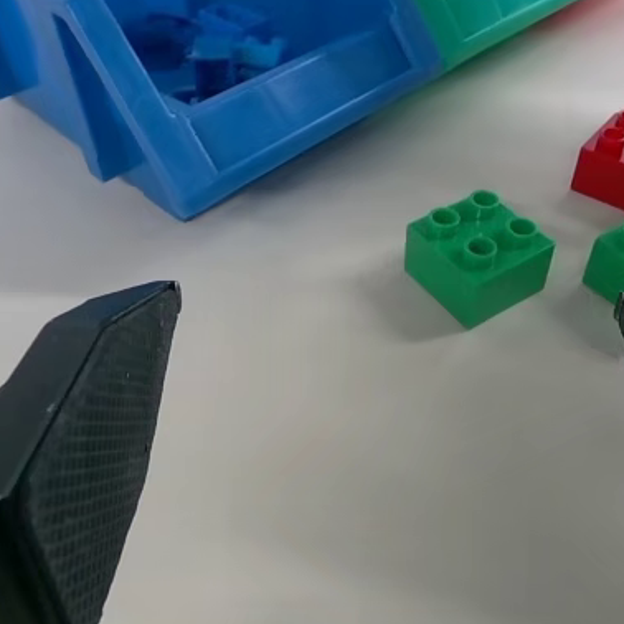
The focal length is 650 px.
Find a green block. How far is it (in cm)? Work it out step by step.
Pixel: (477, 256)
Edge pixels: (431, 211), (524, 298)
Size in the image = √((524 - 431)² + (298 - 211)²) = 127 px
True size ≈ 3.9 cm
Distance = focal length · true size / size in the image = 650 · 3.9 / 127 = 20.0 cm
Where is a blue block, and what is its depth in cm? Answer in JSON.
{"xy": [81, 75], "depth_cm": 21.2}
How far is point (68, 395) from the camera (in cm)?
6.5
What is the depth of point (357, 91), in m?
0.238
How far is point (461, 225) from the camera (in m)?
0.205
